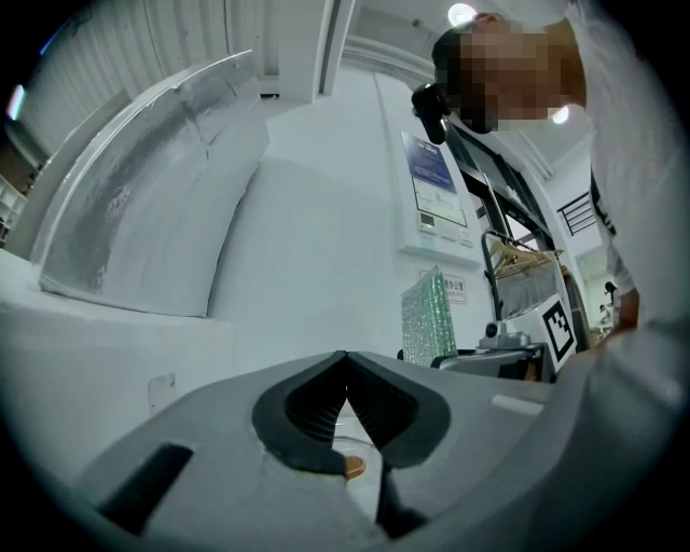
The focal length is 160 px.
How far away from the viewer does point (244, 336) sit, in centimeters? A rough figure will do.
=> 38 cm
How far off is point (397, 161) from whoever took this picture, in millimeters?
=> 698 mm
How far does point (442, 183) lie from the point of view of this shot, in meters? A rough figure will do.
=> 0.73 m
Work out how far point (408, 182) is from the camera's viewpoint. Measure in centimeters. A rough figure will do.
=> 66 cm
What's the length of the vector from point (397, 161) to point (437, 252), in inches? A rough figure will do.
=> 20 in
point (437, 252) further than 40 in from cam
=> no
